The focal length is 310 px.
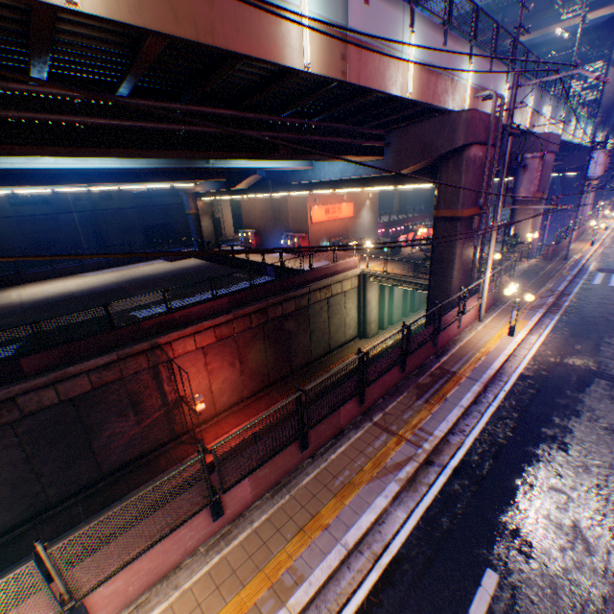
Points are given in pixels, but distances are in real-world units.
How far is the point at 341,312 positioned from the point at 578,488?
1854 centimetres

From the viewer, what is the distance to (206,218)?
3741cm

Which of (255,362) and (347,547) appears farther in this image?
(255,362)

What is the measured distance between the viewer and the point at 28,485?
12781mm

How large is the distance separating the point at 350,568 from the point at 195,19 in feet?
35.7

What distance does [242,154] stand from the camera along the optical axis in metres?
11.3

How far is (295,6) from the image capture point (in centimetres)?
734

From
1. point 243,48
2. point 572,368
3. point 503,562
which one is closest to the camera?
point 503,562

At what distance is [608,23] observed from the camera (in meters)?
39.2

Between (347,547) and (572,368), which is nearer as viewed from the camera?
(347,547)

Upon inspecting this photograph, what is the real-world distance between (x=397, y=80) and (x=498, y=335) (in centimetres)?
1085

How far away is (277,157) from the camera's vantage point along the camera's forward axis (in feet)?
42.7

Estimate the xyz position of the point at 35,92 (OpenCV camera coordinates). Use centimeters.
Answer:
(-606, -478, 684)

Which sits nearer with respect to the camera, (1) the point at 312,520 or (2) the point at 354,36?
(1) the point at 312,520

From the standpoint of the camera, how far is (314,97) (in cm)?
988

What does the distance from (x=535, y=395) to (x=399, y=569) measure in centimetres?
738

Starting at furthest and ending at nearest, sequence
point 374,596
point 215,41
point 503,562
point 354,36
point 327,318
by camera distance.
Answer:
point 327,318, point 354,36, point 215,41, point 503,562, point 374,596

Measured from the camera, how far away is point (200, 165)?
15.2 m

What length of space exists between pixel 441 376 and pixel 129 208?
147 ft

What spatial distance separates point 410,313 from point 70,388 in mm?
28080

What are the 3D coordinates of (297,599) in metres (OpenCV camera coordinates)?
(-0.15, 4.95, 5.21)

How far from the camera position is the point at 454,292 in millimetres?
16500

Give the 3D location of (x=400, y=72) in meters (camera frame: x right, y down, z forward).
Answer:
(3.20, -8.03, 10.51)
